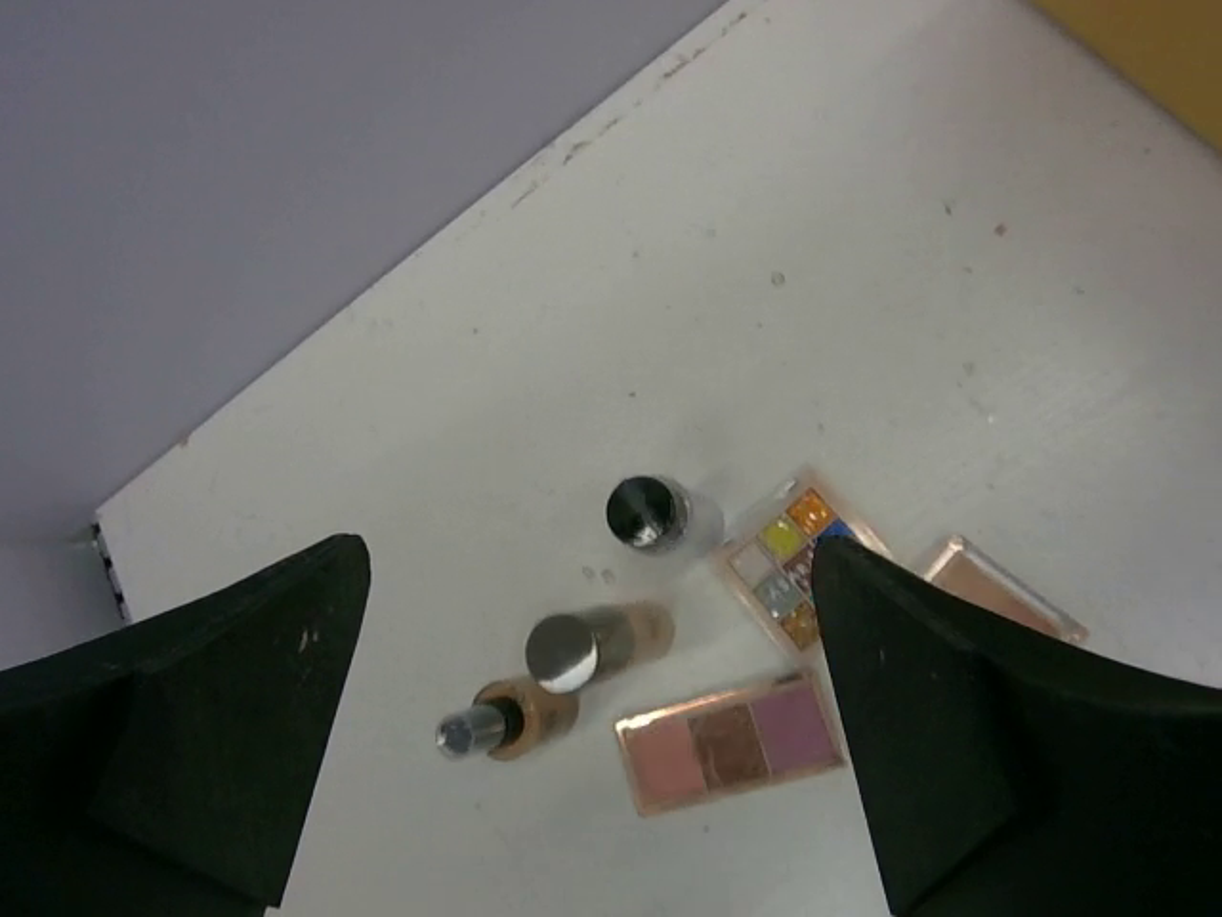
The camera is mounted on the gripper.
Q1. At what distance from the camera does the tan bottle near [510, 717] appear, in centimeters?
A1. 33.3

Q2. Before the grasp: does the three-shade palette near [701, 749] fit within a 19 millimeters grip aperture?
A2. No.

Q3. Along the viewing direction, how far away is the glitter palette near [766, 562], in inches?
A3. 14.4

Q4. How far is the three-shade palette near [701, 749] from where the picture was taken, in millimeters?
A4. 361

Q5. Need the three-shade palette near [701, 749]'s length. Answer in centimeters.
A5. 10.1

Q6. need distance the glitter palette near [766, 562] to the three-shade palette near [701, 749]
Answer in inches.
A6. 3.8

